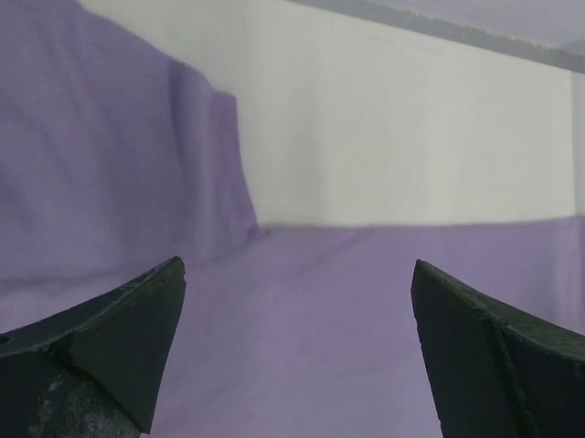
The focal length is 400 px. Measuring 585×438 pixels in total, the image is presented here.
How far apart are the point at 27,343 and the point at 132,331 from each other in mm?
32

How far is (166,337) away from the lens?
0.129 metres

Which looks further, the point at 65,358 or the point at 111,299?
the point at 111,299

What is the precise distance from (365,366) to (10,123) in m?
0.298

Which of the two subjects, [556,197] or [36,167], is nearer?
[36,167]

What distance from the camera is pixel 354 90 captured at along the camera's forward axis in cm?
32.4

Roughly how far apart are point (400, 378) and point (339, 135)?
8.38 inches

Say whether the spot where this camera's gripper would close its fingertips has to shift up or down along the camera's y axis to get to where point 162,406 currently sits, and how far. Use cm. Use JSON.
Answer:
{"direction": "down", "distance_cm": 10.3}

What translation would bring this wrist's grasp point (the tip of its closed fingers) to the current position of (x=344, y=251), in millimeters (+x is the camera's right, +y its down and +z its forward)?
(40, 7, 167)

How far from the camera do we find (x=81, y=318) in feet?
0.291

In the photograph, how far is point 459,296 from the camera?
0.106 metres

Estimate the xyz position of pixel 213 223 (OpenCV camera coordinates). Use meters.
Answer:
(-0.054, 0.003, 0.273)

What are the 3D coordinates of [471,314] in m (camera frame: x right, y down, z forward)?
(0.045, 0.024, 0.097)

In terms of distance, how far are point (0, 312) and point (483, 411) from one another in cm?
24.7

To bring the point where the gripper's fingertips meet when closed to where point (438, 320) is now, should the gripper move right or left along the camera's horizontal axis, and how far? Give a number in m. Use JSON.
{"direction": "right", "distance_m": 0.043}

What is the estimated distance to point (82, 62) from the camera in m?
0.243

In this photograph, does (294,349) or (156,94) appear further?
(294,349)

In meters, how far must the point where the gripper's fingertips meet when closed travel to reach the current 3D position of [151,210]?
0.144

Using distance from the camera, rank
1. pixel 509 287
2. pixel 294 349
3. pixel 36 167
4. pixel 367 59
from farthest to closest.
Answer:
1. pixel 509 287
2. pixel 367 59
3. pixel 294 349
4. pixel 36 167

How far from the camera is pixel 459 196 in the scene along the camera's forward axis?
1.215 feet

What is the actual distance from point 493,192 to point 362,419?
0.819ft

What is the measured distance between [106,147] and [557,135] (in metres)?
0.459

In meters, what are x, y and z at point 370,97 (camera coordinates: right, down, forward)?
(0.066, -0.103, 0.331)

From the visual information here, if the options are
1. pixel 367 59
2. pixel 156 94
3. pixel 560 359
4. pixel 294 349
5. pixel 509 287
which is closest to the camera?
pixel 560 359

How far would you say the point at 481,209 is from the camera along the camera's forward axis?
1.255ft

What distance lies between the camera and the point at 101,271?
0.801 feet

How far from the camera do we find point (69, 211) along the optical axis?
23.8 centimetres
